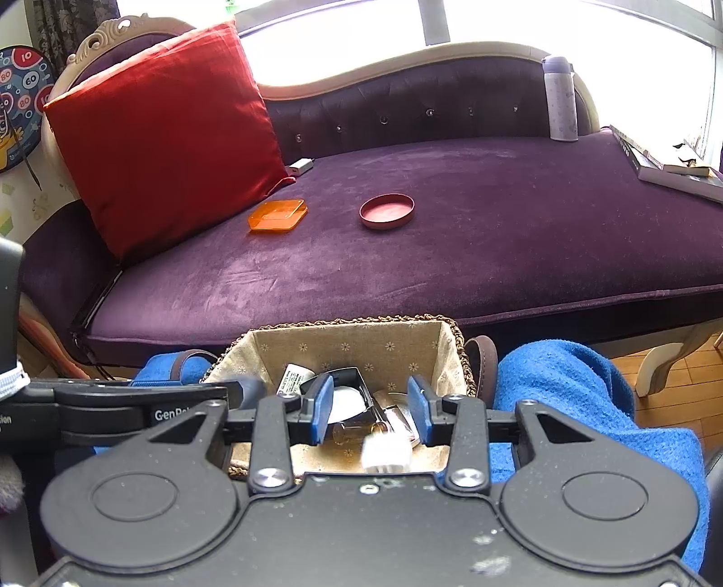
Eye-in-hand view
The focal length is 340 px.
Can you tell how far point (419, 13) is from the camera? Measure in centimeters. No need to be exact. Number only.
63
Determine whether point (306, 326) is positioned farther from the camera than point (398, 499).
yes
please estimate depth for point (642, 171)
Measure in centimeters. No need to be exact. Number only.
41
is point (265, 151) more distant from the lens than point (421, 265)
yes
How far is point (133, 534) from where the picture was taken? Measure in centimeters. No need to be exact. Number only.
3
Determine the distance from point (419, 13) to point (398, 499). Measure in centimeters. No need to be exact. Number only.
98
